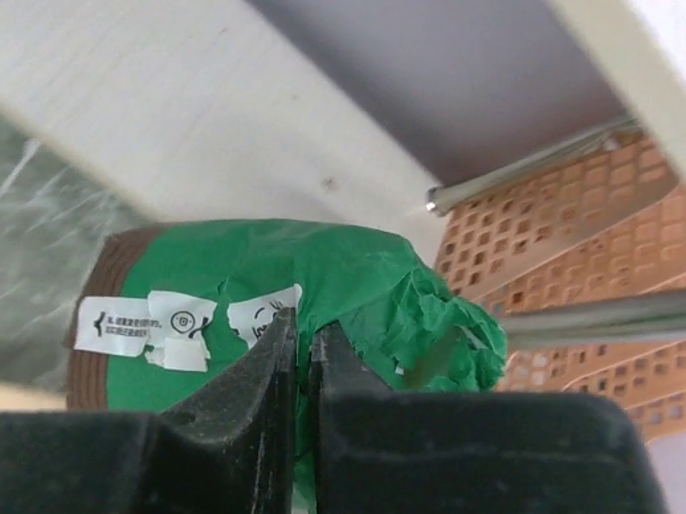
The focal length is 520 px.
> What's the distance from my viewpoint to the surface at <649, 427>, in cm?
Approximately 58.9cm.
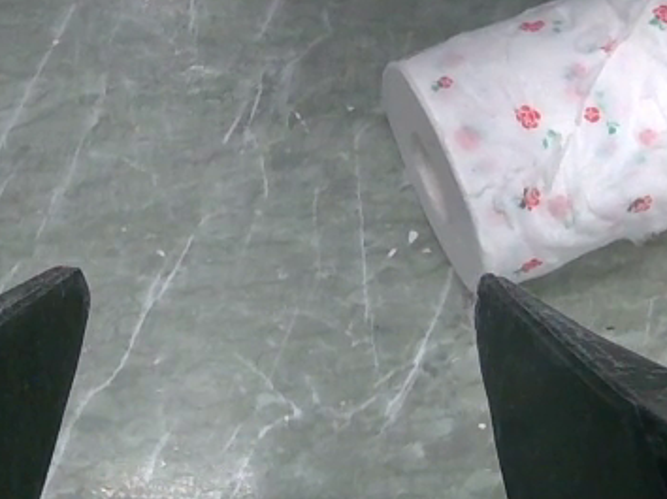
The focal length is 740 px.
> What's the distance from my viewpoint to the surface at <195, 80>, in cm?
Approximately 36.4cm.
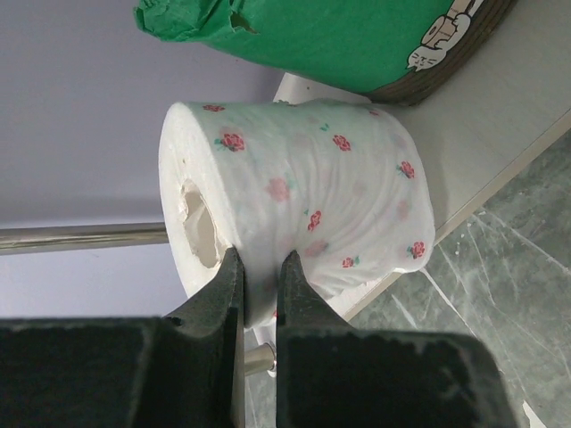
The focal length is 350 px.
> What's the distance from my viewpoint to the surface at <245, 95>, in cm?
Approximately 33.8cm.
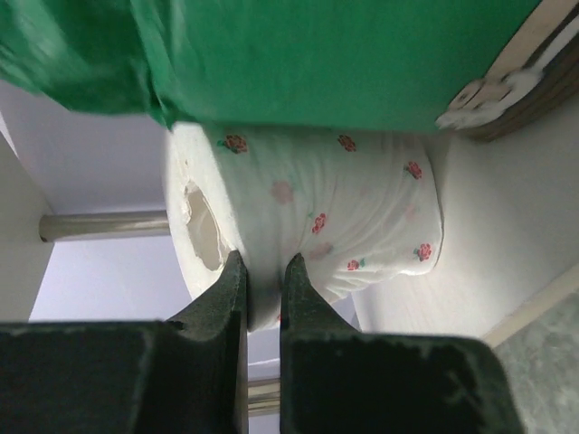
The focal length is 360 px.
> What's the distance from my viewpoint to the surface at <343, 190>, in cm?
Approximately 14.5cm.
